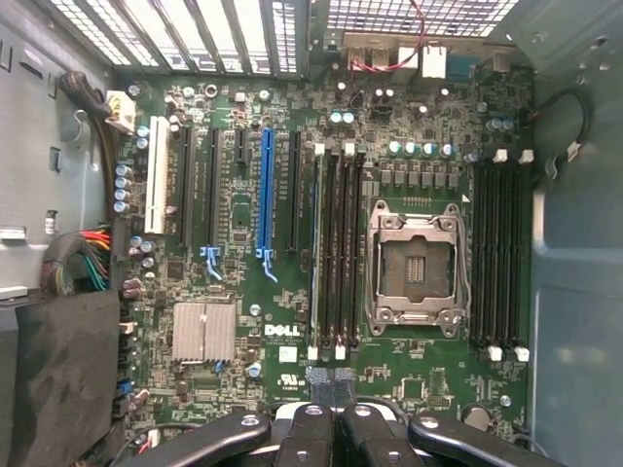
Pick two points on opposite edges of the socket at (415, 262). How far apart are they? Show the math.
True size: about 8.5 cm
Edge pixels: (414, 325), (417, 214)
Size in pixels = sqrt((417 - 414)^2 + (325 - 214)^2) = 111 px
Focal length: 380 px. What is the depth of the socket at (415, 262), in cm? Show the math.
Distance = focal length * true size / size in pixels = 380 * 8.5 / 111 = 29.1 cm
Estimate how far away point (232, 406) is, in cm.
29.1
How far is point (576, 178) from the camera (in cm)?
25.9
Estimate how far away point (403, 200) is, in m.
0.299
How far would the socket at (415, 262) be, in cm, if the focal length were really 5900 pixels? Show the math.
Distance = focal length * true size / size in pixels = 5900 * 8.5 / 111 = 451.8 cm
